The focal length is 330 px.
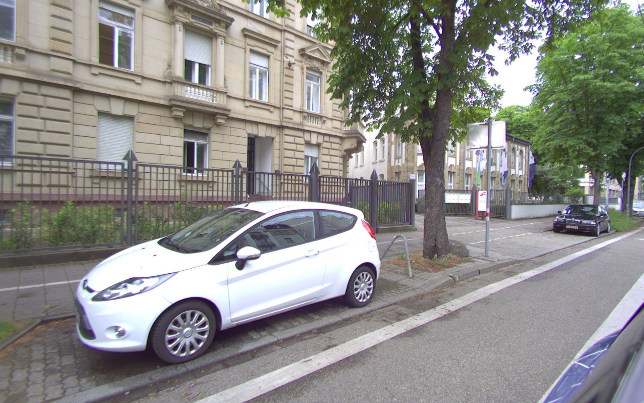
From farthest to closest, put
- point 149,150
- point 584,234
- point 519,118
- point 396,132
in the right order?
point 519,118 > point 584,234 > point 149,150 > point 396,132

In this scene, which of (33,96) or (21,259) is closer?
(21,259)

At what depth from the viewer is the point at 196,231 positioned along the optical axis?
181 inches

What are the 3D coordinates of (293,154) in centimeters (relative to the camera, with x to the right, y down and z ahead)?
(-122, -214, 1708)

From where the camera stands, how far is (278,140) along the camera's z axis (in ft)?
54.7

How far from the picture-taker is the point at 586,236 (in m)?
14.3

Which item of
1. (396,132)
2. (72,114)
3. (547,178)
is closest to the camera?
(396,132)

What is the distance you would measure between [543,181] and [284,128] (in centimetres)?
4210

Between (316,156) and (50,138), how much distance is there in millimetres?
11514

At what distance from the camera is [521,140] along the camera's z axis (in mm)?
38223

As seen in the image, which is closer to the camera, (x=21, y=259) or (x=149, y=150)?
(x=21, y=259)

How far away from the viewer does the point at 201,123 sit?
14109mm

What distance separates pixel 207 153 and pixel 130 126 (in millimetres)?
3107

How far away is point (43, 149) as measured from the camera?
10634 millimetres

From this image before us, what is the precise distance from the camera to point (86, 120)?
37.7ft

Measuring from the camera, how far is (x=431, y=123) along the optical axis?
7.75 m

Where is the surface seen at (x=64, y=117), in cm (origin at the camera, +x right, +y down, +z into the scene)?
(-835, -256, 1097)

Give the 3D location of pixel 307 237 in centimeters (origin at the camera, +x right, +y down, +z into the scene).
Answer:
(-14, 53, 451)

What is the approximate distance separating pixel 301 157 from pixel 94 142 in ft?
29.7

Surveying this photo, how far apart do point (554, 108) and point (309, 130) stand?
50.3 ft

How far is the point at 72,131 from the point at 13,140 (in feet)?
5.10

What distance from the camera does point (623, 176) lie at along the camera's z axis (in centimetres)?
2751

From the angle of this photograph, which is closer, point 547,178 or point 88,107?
point 88,107
